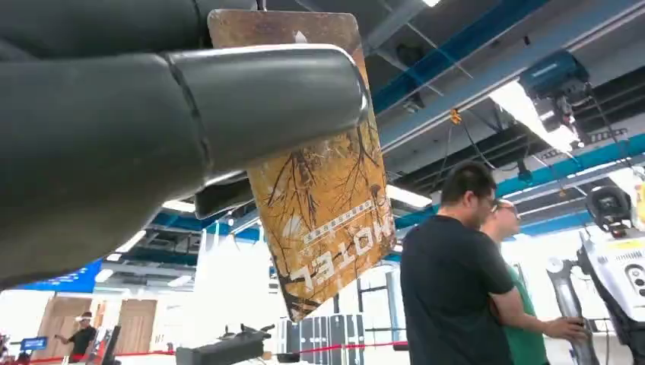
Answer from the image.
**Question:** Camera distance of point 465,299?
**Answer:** 103.0cm

